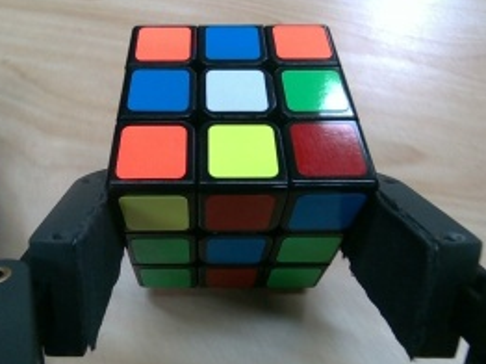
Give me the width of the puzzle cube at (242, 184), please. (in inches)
Maybe 2.0 in.
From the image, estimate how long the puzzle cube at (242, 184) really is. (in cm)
Estimated 7.4 cm.
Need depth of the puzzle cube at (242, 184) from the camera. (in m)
That's 0.076 m.
